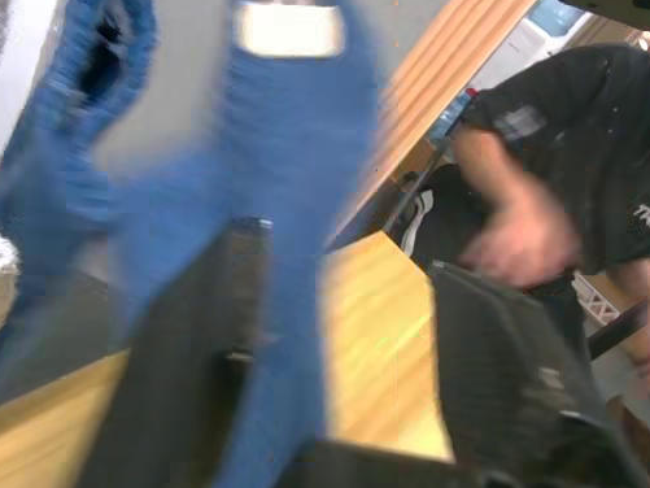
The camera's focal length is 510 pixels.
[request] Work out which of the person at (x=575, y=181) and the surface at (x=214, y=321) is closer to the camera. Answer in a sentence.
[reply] Comparing the person at (x=575, y=181) and the surface at (x=214, y=321), the smaller distance from the camera belongs to the surface at (x=214, y=321).
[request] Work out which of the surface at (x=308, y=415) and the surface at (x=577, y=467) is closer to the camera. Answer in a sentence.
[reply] Comparing the surface at (x=308, y=415) and the surface at (x=577, y=467), the smaller distance from the camera belongs to the surface at (x=577, y=467).
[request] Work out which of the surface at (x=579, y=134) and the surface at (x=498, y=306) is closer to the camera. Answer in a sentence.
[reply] Comparing the surface at (x=579, y=134) and the surface at (x=498, y=306), the smaller distance from the camera belongs to the surface at (x=498, y=306).
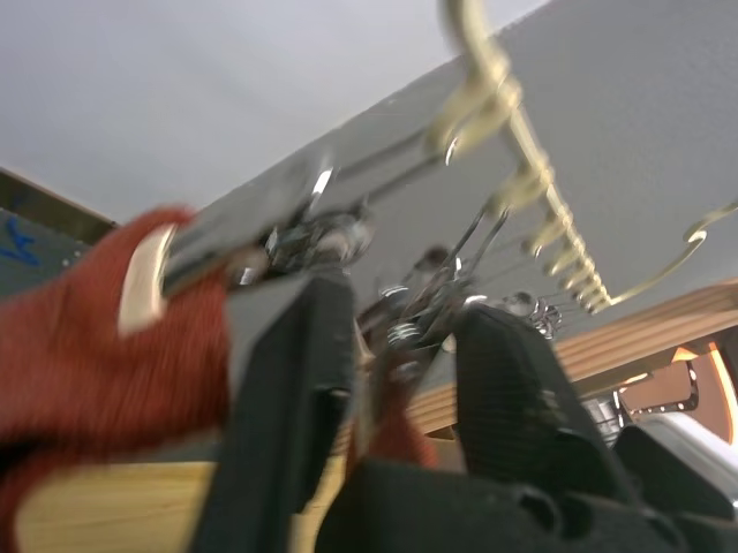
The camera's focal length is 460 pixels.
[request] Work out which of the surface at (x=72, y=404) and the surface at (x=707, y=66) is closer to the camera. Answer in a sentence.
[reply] Comparing the surface at (x=72, y=404) and the surface at (x=707, y=66), the smaller distance from the camera belongs to the surface at (x=72, y=404).
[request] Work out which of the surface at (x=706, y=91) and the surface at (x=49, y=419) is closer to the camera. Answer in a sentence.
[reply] Comparing the surface at (x=706, y=91) and the surface at (x=49, y=419), the smaller distance from the camera belongs to the surface at (x=49, y=419).
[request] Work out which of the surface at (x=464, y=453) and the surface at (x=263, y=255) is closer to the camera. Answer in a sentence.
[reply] Comparing the surface at (x=464, y=453) and the surface at (x=263, y=255), the smaller distance from the camera belongs to the surface at (x=464, y=453).
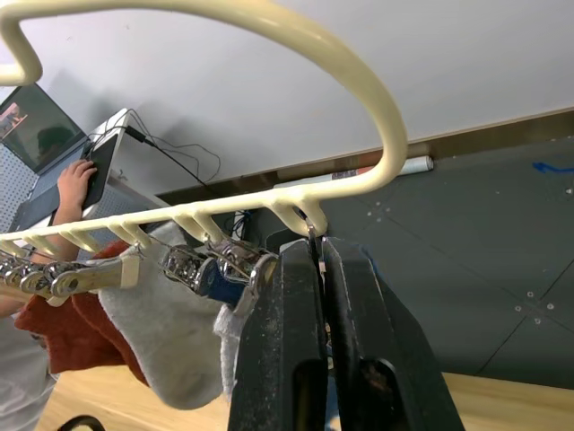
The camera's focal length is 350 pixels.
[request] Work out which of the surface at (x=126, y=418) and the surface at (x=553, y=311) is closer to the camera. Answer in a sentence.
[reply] Comparing the surface at (x=126, y=418) and the surface at (x=553, y=311), the smaller distance from the camera belongs to the surface at (x=126, y=418).
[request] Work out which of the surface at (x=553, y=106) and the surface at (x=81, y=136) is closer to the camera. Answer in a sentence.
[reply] Comparing the surface at (x=553, y=106) and the surface at (x=81, y=136), the smaller distance from the camera belongs to the surface at (x=553, y=106).
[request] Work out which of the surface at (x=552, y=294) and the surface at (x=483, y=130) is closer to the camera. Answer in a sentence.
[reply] Comparing the surface at (x=552, y=294) and the surface at (x=483, y=130), the smaller distance from the camera belongs to the surface at (x=552, y=294).
